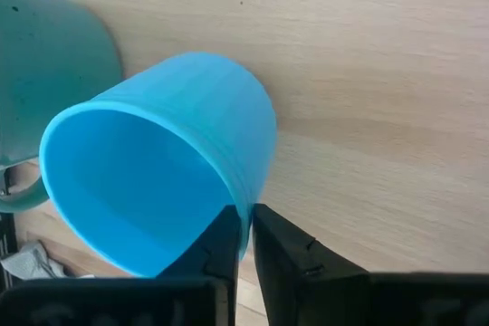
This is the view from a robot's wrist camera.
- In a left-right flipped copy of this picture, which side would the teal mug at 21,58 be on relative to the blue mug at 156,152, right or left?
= right
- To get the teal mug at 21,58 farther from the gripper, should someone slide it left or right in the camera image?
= left
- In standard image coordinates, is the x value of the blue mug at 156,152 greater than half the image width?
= no
